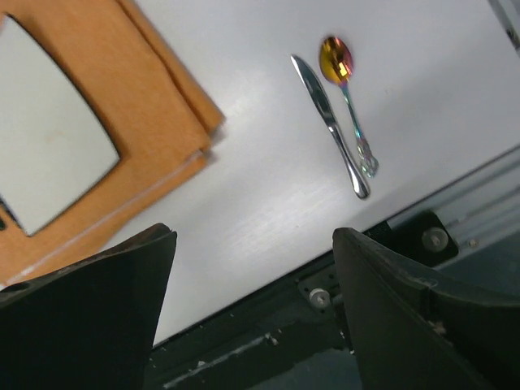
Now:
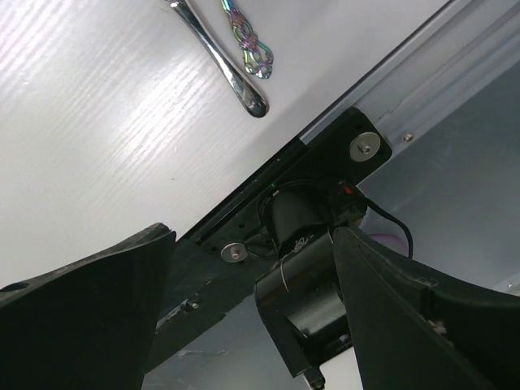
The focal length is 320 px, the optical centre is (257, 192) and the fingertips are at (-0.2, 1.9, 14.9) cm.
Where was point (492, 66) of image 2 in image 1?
out of view
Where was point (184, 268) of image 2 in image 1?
[279, 301]
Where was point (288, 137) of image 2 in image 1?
[379, 219]
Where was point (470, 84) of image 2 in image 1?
out of view
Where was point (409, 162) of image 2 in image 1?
[477, 269]
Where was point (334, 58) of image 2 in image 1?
[418, 174]
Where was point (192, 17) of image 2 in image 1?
[338, 137]
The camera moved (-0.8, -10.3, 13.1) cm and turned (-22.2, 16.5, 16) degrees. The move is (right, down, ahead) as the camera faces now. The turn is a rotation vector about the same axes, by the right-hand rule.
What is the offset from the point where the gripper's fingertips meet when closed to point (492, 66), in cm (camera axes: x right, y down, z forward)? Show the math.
Match in image 1: out of view, so can't triangulate
Depth ≈ 26.3 cm
Right of the camera ≈ 19.6 cm
Down from the camera ≈ -10.5 cm
From the fingertips = (right, down, depth) - fingertips = (19.6, -10.5, 26.3) - (-0.2, 1.9, 14.9) = (19.8, -12.4, 11.4) cm
Between the fingers? no
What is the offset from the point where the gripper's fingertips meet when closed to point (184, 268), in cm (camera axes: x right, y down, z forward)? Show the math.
Match in image 1: (279, 301)
Lens distortion: small
Corrected for the turn = (279, 301) rotated by (22.2, -16.5, -16) degrees = (198, 177)
Disparity in y = 177 - 268 = -91 px
Pixels from centre = 177 - 192 = -15 px
Depth = (focal length · move down - pixels from centre · move ahead) / disparity = (320 · (-10.3) - (-15) · 13.1) / (-91) = (-3296 - (-196.5)) / (-91) = -3099.5 / (-91) = 34.1 cm
Right of the camera = (x - centre x) · depth / focal length = (184 - 257) · 34.1 / 320 = -7.8 cm
Down from the camera = (y - centre y) · depth / focal length = (268 - 192) · 34.1 / 320 = 8.1 cm
From the fingertips = (right, down, depth) - fingertips = (-7.8, 8.1, 34.1) - (-0.2, 1.9, 14.9) = (-7.6, 6.2, 19.2) cm
Between the fingers? no
